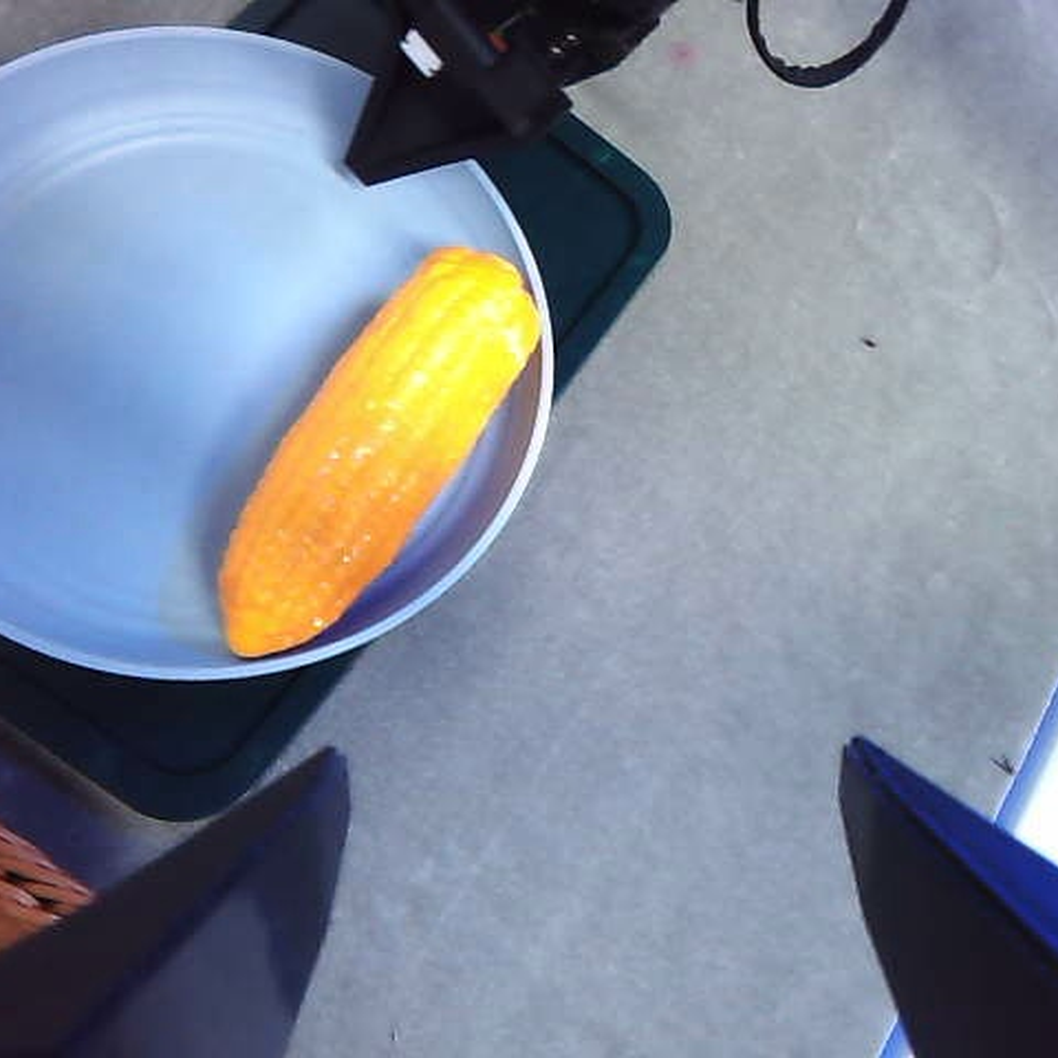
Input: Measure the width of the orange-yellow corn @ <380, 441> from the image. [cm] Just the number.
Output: 4.5
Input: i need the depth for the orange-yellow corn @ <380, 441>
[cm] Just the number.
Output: 28.3
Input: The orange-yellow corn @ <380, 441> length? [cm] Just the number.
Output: 14.2
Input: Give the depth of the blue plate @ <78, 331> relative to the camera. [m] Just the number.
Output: 0.316
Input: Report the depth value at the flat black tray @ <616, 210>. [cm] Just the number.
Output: 37.4
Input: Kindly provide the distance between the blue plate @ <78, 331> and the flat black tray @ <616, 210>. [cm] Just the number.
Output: 18.8
